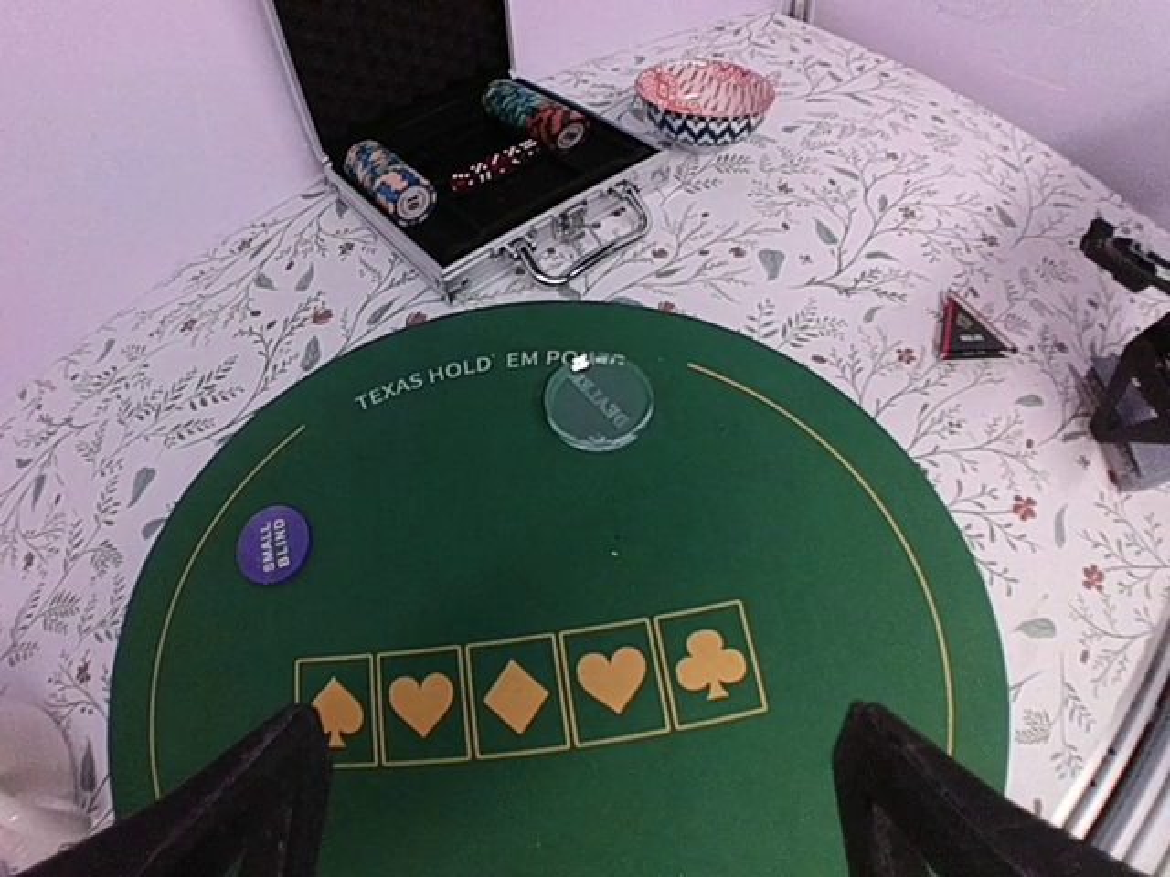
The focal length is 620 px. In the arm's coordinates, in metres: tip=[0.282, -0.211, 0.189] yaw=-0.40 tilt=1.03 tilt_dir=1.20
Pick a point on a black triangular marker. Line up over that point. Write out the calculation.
Black triangular marker: pixel (969, 338)
Where the gripper would land: (603, 775)
Offset right in the image ≈ 0.251 m
Offset up in the image ≈ 0.241 m
Image right, in the arm's axes = (cos(yaw), sin(yaw)) = (cos(-0.40), sin(-0.40)) = (0.921, -0.389)
Image up, in the arm's axes = (-sin(yaw), cos(yaw)) = (0.389, 0.921)
Move = offset right * image right + offset up * image up = 0.251 * (0.921, -0.389) + 0.241 * (0.389, 0.921) = (0.325, 0.124) m
Target = tip + move = (0.282, -0.211) + (0.325, 0.124) = (0.607, -0.087) m
Distance to move = sqrt(0.325^2 + 0.124^2) = 0.348 m
Lined up before moving (within 0.02 m)? 0.348 >= 0.02, so no
